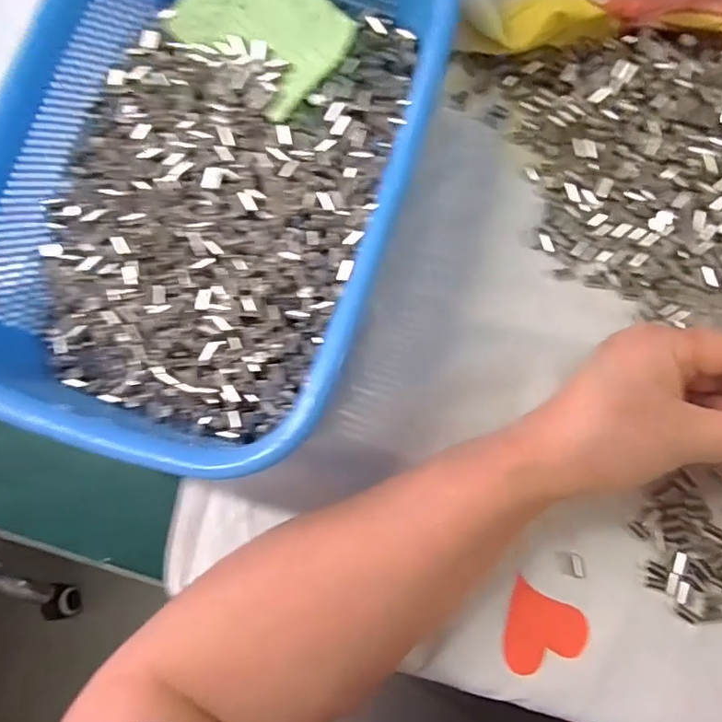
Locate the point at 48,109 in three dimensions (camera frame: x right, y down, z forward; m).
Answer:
(-0.161, -0.131, 0.328)

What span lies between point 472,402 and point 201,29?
253 mm

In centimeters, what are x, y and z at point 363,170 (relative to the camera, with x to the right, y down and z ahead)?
(0.4, -9.9, 30.4)

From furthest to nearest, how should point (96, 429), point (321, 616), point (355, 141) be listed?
point (355, 141) → point (96, 429) → point (321, 616)

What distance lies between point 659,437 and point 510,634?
0.420ft

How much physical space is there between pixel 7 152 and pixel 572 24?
297mm

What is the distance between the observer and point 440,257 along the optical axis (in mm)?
317

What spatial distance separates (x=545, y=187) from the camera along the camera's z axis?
0.316m

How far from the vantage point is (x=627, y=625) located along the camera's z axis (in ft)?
0.840

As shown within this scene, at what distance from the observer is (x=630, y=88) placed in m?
0.306

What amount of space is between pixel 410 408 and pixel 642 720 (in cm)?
19.4

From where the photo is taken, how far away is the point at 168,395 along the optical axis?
11.91 inches

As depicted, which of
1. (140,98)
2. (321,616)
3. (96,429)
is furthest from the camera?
(140,98)

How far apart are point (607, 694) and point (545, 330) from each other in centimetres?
18.9

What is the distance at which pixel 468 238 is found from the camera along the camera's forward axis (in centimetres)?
31.9

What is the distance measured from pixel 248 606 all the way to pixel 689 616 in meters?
0.212

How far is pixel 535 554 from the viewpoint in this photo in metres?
0.276

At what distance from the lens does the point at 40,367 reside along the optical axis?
0.326 meters

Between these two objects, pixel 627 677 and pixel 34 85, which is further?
pixel 34 85

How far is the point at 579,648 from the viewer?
258 millimetres

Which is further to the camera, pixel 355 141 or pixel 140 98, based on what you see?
pixel 140 98

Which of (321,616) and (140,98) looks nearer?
(321,616)

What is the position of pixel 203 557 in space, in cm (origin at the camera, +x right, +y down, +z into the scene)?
(-8.2, 10.6, 30.6)
